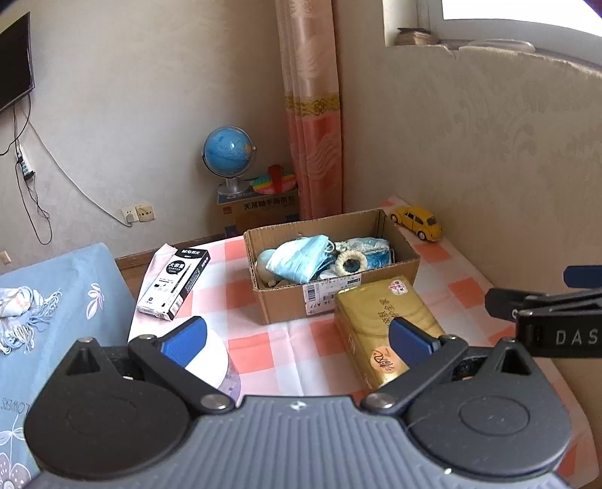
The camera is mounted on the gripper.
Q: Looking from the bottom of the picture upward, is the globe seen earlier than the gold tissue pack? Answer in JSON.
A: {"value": "no"}
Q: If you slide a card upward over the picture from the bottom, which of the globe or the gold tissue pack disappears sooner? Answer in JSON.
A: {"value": "the gold tissue pack"}
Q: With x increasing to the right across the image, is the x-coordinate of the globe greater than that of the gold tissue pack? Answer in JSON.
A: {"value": "no"}
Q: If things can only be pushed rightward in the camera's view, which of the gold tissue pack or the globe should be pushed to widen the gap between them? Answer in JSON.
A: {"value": "the gold tissue pack"}
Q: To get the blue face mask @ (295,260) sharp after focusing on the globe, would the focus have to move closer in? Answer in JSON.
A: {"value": "yes"}
